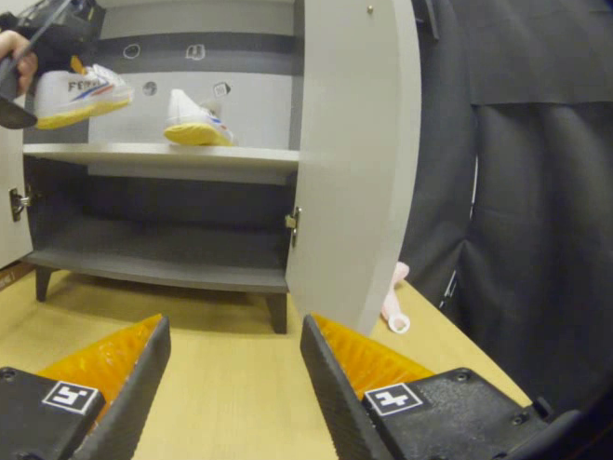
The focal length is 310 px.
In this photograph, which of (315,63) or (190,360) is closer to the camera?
(315,63)

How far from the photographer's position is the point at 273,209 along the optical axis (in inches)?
26.15

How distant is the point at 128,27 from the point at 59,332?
77.5 cm

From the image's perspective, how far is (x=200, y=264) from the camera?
43.3cm

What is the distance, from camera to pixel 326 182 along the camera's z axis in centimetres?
28.5

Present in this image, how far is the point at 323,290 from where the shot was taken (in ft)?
0.899

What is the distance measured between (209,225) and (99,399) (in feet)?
1.915

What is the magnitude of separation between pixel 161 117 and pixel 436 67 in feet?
3.096

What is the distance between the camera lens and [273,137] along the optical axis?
0.630 m

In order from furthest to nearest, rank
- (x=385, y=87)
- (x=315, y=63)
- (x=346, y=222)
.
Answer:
(x=315, y=63), (x=346, y=222), (x=385, y=87)

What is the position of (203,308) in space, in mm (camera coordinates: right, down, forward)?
(-181, 167, 506)

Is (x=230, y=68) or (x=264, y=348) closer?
(x=264, y=348)

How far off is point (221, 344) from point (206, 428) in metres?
0.177

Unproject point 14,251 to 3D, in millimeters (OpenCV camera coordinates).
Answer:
(-442, 54, 295)

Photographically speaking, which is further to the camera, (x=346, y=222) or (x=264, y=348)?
(x=264, y=348)

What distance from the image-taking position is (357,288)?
208mm

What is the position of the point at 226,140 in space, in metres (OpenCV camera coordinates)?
(-0.109, -0.144, 0.392)

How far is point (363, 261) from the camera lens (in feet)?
0.670

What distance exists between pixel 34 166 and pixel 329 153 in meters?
0.490

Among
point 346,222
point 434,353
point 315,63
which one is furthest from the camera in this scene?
point 434,353

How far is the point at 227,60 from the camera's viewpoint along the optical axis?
1.803ft

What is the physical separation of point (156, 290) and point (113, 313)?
0.116m

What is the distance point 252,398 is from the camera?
12.89 inches
